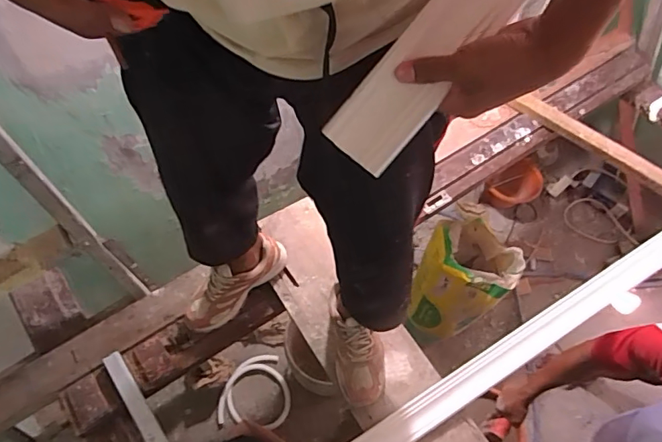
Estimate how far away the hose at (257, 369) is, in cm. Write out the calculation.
Edges: (268, 354), (268, 430)
Physical span ≈ 28.5 cm
Span in the image = 430 − 354 = 76 px
Focal length ≈ 500 px
Distance = focal length × physical span ÷ span in the image = 500 × 28.5 ÷ 76 = 187.5 cm
